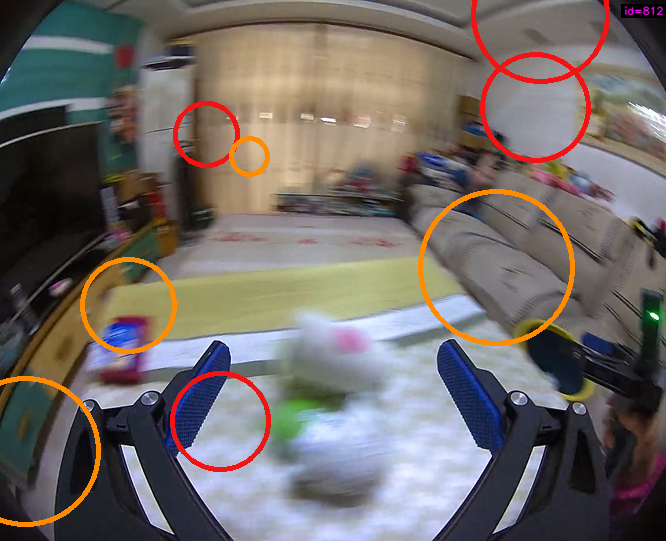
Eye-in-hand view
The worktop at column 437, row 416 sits nine inches from the camera.
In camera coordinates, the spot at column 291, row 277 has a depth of fifteen inches.
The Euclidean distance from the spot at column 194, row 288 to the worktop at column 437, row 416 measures fourteen inches.
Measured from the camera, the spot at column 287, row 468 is seven inches away.
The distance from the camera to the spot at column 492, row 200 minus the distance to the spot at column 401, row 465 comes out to sixty-six inches.
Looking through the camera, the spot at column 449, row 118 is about ninety-two inches away.
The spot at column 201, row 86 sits seventy-five inches from the camera.
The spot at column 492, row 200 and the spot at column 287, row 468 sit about ninety-four inches from each other.
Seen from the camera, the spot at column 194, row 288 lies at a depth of fourteen inches.
